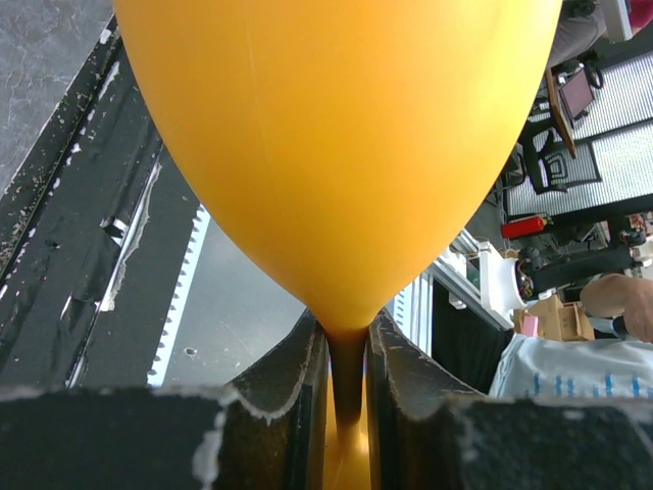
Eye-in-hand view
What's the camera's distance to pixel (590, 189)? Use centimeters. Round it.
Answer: 368cm
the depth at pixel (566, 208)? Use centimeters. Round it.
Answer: 378cm
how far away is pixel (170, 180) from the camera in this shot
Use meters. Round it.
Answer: 0.41m
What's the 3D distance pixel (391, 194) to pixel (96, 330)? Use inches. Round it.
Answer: 13in
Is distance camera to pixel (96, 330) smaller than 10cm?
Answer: no
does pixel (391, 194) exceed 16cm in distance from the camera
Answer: no
